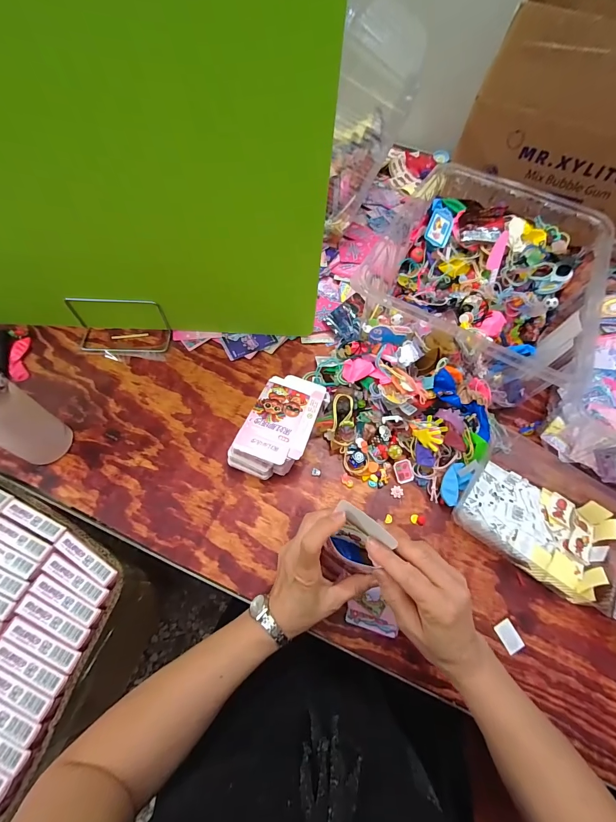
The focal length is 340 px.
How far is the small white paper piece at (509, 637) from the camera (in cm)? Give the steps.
Edge pixels: (499, 622), (519, 652)
Real span ~ 4.5 cm
Apparent span = sqrt((519 - 499)**2 + (652 - 622)**2) = 36 px
Distance from the camera = focal length * real span / apparent span = 340 * 4.5 / 36 = 42.5 cm
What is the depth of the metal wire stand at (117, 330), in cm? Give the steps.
Edge pixels: (64, 299), (169, 347)
Real span ~ 19.6 cm
Apparent span = sqrt((169 - 64)**2 + (347 - 299)**2) = 115 px
Distance from the camera = focal length * real span / apparent span = 340 * 19.6 / 115 = 57.9 cm
